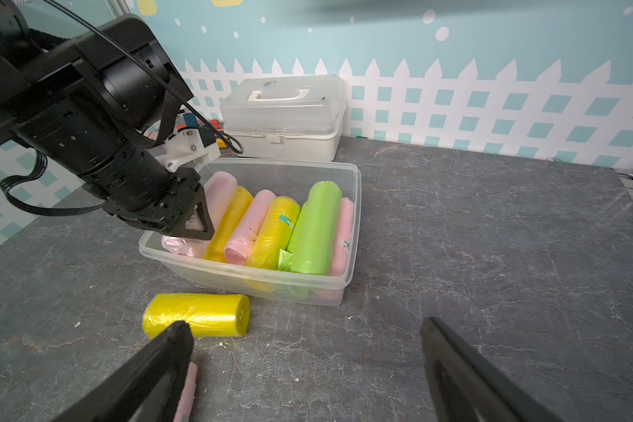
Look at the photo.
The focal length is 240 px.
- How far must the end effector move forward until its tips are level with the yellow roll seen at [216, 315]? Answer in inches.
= 5.7
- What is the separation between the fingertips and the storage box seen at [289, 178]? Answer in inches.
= 14.1
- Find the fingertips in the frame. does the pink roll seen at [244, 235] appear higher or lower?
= Higher
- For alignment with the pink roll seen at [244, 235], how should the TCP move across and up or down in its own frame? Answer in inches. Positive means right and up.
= (-3.7, -4.4)
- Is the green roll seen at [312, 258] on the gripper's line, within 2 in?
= No
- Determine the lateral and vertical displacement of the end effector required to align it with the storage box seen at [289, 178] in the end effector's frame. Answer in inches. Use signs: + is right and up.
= (-1.2, -2.6)
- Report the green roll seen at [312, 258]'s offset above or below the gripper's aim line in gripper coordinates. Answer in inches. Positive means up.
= -3.8
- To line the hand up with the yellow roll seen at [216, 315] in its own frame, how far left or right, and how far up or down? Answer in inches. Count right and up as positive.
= (-4.4, -6.4)
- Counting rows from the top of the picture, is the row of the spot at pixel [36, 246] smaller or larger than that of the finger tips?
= Smaller
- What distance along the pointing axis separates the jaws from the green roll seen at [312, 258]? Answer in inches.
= 6.6
